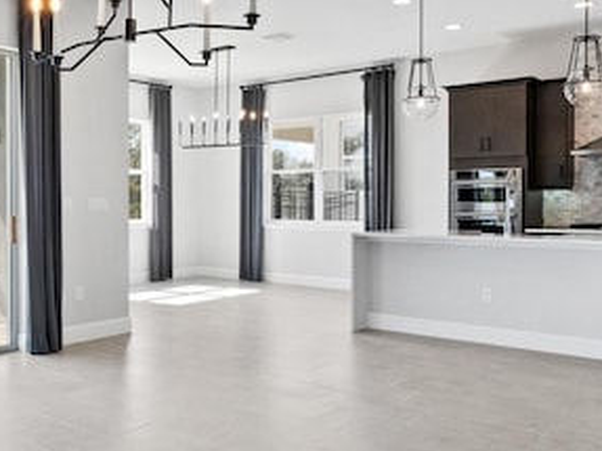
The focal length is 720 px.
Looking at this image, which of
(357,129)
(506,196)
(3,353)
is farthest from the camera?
(357,129)

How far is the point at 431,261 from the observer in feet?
21.8

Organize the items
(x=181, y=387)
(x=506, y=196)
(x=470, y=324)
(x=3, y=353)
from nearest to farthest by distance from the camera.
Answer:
(x=181, y=387), (x=3, y=353), (x=470, y=324), (x=506, y=196)

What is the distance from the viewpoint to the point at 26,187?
5.45m

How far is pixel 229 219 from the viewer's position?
11153 millimetres

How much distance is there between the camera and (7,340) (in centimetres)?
561

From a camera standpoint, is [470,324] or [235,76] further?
[235,76]

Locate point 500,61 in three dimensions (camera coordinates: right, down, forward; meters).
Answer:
(2.28, -1.92, 8.79)

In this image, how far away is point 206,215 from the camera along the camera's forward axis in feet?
37.4

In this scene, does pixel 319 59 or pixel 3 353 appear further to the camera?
pixel 319 59

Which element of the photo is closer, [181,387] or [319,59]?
[181,387]

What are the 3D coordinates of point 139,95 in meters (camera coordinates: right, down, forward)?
(-2.40, -1.92, 10.42)

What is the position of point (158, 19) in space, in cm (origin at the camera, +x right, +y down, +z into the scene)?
(-141, -203, 696)

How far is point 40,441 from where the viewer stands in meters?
3.56

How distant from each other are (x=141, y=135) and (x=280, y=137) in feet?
6.74

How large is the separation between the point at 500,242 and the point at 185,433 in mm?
3386

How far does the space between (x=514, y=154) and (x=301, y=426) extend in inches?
204

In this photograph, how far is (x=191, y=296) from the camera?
8941 millimetres

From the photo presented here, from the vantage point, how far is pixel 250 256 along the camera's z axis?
1069 cm

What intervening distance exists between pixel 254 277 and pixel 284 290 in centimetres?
100

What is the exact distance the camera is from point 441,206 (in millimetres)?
9269

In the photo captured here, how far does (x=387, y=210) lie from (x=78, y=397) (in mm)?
5794

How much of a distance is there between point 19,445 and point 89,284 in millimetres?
2675
